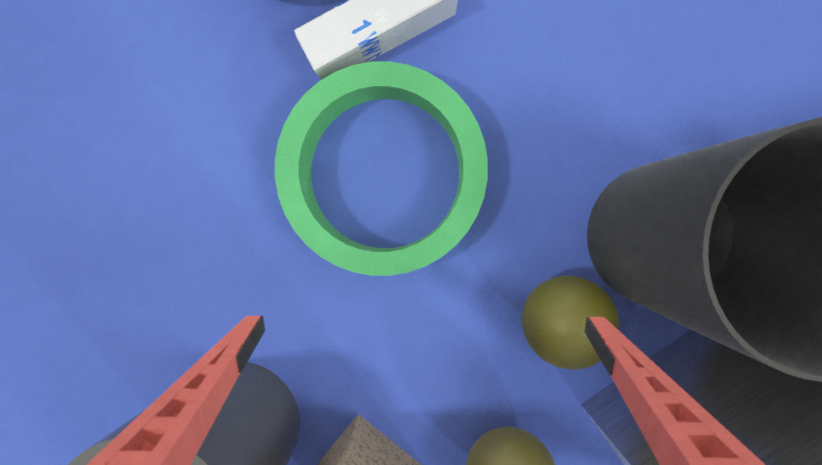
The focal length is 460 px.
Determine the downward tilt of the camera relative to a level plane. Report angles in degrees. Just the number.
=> 87
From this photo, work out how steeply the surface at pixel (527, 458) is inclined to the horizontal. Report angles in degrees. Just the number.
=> 50
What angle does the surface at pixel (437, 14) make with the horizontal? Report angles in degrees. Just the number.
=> 90
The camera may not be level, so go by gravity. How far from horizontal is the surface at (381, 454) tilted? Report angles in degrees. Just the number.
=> 90
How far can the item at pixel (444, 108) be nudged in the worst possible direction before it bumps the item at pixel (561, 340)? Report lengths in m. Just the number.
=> 0.042
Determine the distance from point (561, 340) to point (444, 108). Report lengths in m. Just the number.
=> 0.114
